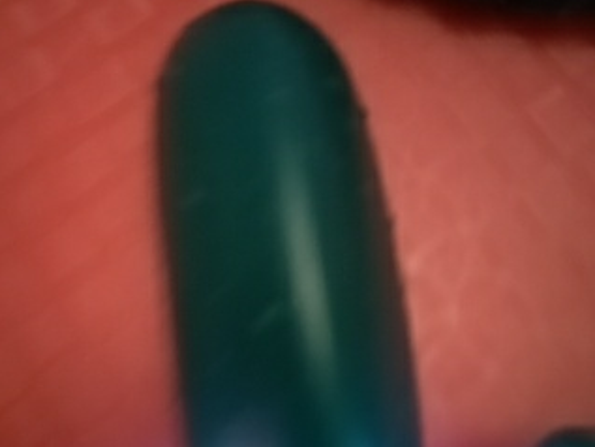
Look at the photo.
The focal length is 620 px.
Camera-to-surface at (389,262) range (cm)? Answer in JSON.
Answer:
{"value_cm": 6.9}
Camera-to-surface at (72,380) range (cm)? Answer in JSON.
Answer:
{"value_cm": 7.7}
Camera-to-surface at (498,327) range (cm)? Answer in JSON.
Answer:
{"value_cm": 7.7}
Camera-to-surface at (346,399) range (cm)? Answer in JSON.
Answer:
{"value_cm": 6.0}
